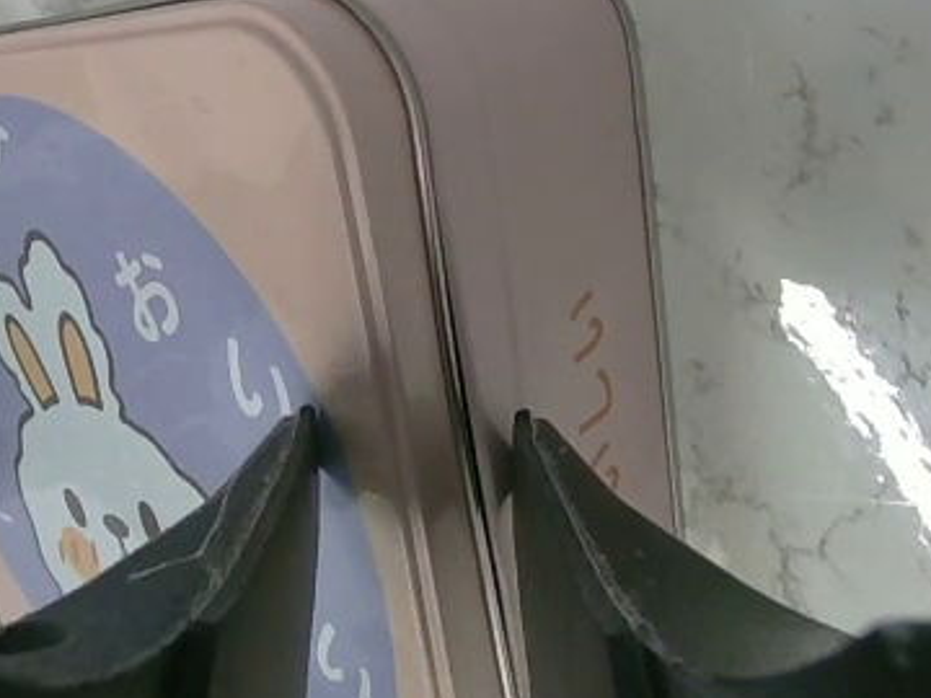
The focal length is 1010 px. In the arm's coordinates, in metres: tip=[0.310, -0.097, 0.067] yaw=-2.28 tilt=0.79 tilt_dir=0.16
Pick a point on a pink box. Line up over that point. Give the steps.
Pink box: pixel (171, 221)
Spot straight below the gripper: (416, 443)
Error right in the image: about -0.040 m
Error up in the image: about 0.029 m
Image right, in the arm's axes = (cos(yaw), sin(yaw)) = (cos(-2.28), sin(-2.28)) = (-0.651, -0.759)
Image up, in the arm's axes = (-sin(yaw), cos(yaw)) = (0.759, -0.651)
Move = error right * image right + error up * image up = -0.040 * (-0.651, -0.759) + 0.029 * (0.759, -0.651) = (0.048, 0.011) m
New position = tip + move = (0.310, -0.097) + (0.048, 0.011) = (0.358, -0.086) m
Distance to move = sqrt(0.048^2 + 0.011^2) = 0.049 m
Lined up before moving (within 0.02 m)? 0.049 >= 0.02, so no
